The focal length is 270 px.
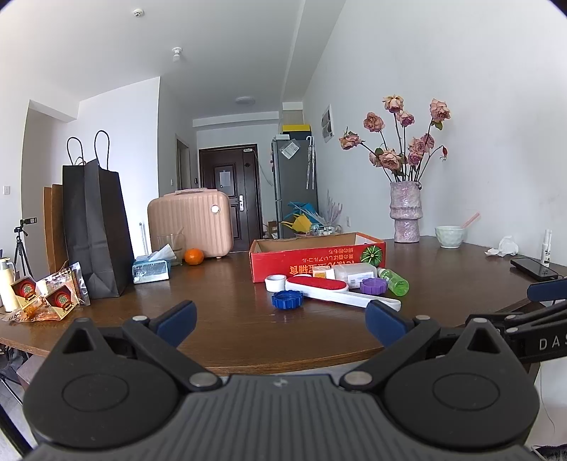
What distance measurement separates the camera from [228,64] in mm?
2688

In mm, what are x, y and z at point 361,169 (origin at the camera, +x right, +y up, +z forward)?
(612, 519, 1932)

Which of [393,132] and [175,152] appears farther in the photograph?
[175,152]

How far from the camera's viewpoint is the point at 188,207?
87.2 centimetres

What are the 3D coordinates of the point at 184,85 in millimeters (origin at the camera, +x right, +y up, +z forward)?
(-1360, 2114, 3094)

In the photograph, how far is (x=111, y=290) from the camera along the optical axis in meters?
0.512

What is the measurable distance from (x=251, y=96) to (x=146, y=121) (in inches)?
70.27

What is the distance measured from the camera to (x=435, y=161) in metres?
0.990

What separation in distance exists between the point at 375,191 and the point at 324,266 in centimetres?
133.4

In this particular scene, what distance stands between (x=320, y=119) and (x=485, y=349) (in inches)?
125.34

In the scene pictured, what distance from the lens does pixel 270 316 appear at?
413mm

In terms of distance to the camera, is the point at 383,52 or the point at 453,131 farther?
the point at 383,52

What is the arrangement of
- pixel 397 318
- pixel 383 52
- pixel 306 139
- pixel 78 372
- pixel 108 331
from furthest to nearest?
1. pixel 306 139
2. pixel 383 52
3. pixel 397 318
4. pixel 108 331
5. pixel 78 372

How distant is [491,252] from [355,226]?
1.597 meters

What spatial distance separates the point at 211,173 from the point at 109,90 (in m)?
2.703

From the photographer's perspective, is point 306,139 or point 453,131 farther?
point 306,139

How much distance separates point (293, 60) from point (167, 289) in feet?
9.851

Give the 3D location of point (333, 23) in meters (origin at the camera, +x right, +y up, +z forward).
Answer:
(0.480, 1.968, 1.825)

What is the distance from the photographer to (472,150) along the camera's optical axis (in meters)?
0.739

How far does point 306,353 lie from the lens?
296mm

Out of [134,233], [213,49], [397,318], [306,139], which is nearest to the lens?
[397,318]

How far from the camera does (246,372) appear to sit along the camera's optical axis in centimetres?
27.3

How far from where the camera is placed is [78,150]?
8.693 ft
